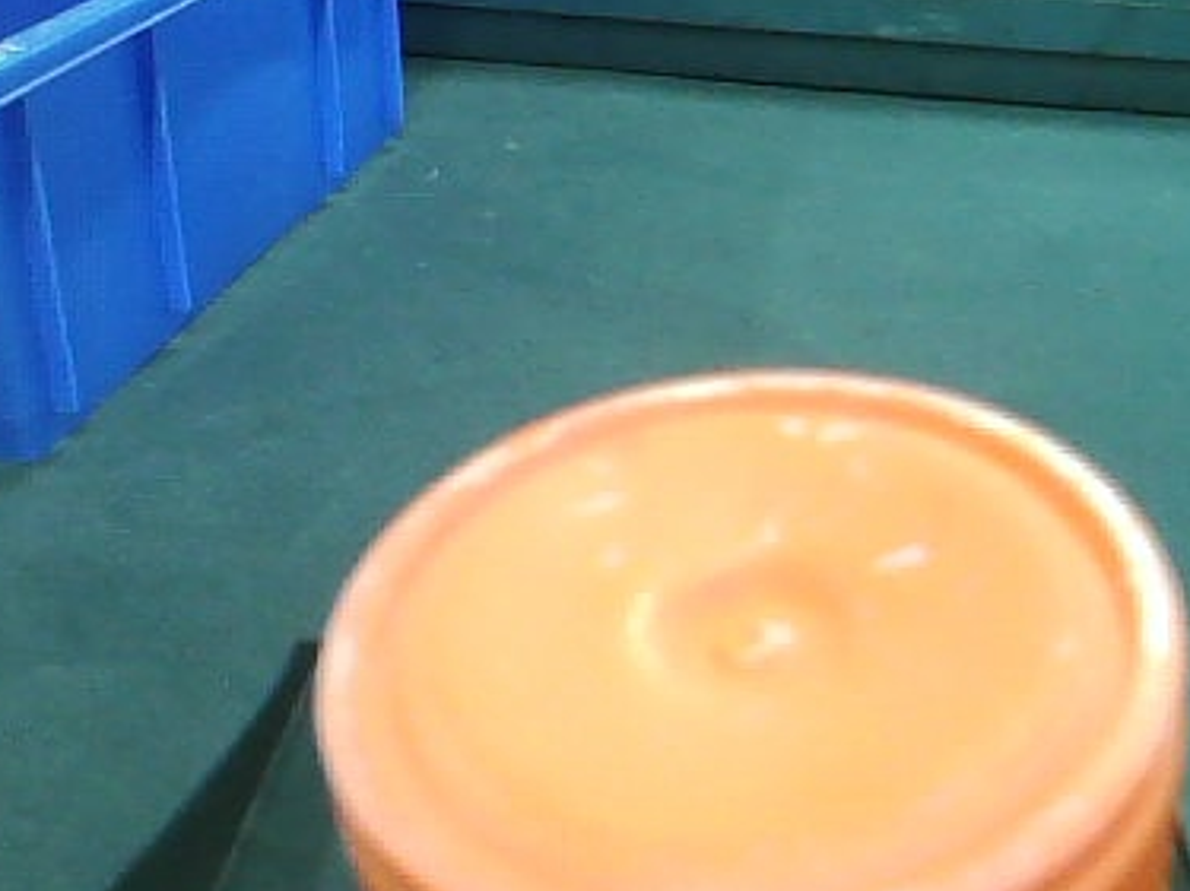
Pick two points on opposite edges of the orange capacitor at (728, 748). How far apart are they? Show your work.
Actual span ≈ 4.5 cm
Opposite edges: (318, 748), (1188, 748)
Span in the image = 1188 - 318 = 870 px
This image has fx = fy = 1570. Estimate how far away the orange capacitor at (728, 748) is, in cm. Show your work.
Depth = focal length × actual span / span in the image = 1570 × 4.5 / 870 = 8.1 cm
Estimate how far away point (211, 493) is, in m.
0.634
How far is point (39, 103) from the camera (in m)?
0.638
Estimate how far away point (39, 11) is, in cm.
98.9
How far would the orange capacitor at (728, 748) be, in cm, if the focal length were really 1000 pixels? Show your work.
Depth = focal length × actual span / span in the image = 1000 × 4.5 / 870 = 5.2 cm
